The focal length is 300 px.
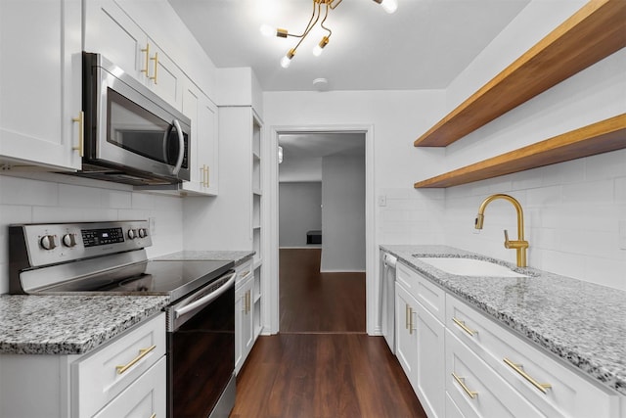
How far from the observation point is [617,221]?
120 centimetres

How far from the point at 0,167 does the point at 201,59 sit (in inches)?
57.8

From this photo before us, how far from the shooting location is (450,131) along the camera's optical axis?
2.36 metres

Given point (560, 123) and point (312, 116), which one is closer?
point (560, 123)

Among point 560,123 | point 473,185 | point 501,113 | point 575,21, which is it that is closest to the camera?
point 575,21

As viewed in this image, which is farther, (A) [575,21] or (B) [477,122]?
(B) [477,122]

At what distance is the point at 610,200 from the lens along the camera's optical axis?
123cm

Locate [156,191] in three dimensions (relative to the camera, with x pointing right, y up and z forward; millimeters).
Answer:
(-946, 107, 1845)

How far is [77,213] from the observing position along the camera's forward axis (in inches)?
54.8

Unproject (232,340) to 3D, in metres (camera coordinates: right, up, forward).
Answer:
(-0.46, -0.75, 1.74)

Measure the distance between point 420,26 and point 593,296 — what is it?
1.71 m

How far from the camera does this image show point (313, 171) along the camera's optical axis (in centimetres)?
793

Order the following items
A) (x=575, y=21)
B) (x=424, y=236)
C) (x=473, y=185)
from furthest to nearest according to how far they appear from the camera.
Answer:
(x=424, y=236) > (x=473, y=185) > (x=575, y=21)

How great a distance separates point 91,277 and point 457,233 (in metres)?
2.53

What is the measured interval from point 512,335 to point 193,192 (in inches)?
73.8

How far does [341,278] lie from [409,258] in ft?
11.3

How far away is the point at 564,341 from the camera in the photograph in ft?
2.28

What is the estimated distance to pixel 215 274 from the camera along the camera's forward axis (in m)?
1.56

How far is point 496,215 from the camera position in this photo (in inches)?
80.6

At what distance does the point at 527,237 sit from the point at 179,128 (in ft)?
6.52

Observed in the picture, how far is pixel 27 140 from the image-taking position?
0.86 m

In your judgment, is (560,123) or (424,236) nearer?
(560,123)

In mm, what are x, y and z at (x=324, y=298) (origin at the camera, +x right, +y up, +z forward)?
(149, -1178, 4027)
